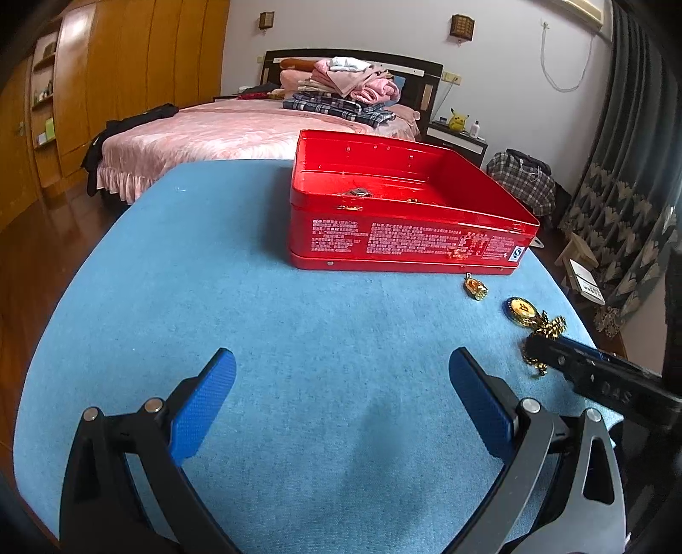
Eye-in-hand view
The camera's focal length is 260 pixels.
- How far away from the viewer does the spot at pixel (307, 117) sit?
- 1053 millimetres
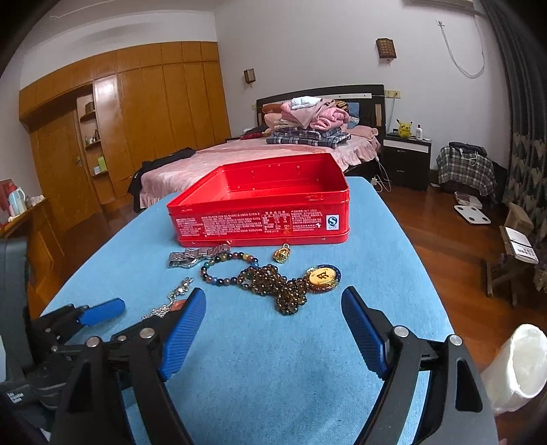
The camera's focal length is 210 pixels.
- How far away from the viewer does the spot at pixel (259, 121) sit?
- 2984 millimetres
